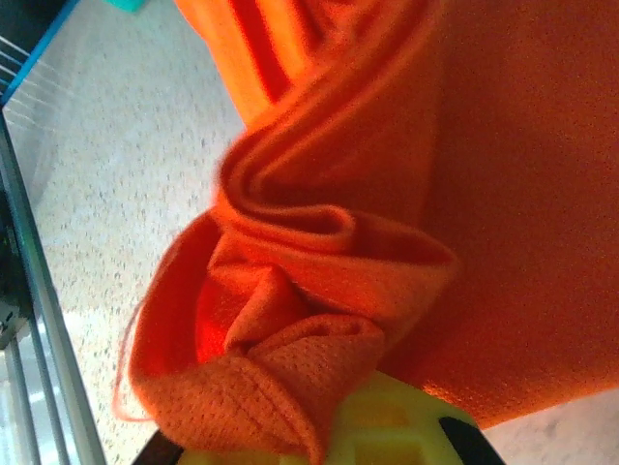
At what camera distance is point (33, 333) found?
32.9 cm

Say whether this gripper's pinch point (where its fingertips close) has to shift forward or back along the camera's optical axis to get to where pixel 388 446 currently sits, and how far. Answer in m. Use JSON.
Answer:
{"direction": "back", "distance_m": 0.035}

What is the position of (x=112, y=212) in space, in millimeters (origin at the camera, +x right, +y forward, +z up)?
(-169, 321, 20)

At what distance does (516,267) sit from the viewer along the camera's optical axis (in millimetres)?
134

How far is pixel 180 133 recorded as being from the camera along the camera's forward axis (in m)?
0.31

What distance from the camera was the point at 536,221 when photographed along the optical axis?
0.14 meters

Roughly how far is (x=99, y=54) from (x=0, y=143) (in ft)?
0.65

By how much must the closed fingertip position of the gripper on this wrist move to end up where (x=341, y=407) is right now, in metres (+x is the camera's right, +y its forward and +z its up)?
(0.004, -0.027, 0.005)

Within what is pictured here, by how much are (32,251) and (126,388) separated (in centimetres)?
21.0

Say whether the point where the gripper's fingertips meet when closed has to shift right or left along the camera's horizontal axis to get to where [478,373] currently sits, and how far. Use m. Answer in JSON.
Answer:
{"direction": "right", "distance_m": 0.052}

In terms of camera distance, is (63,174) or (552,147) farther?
(63,174)

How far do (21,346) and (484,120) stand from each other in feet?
1.31

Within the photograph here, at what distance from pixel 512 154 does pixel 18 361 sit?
404 millimetres

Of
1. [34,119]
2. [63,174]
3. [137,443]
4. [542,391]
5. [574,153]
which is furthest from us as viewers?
[34,119]

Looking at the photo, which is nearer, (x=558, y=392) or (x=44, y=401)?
(x=558, y=392)

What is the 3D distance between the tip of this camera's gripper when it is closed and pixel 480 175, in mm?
104

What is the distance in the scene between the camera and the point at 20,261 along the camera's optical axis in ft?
1.23

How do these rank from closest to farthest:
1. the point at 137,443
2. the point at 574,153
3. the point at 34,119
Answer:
the point at 574,153
the point at 137,443
the point at 34,119

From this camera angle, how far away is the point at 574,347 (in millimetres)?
122

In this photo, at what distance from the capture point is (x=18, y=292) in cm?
34.8

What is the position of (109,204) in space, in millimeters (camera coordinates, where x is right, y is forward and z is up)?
(-175, 327, 27)

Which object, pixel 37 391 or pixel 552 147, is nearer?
pixel 552 147

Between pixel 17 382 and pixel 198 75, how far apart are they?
30.1cm

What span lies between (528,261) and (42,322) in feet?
1.23

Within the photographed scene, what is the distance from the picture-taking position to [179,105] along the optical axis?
0.32 meters

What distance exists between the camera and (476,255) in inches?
5.43

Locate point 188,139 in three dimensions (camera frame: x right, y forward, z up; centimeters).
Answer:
(-9.7, 29.9, 7.7)
